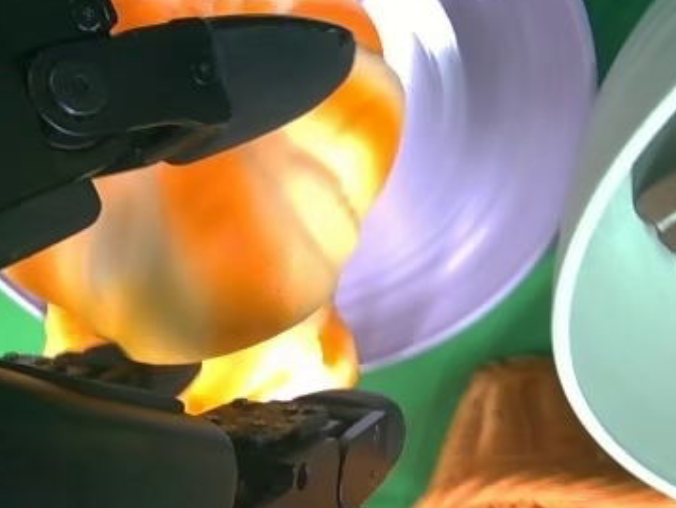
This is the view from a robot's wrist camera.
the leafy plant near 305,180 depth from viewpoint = No leafy plant in this image.
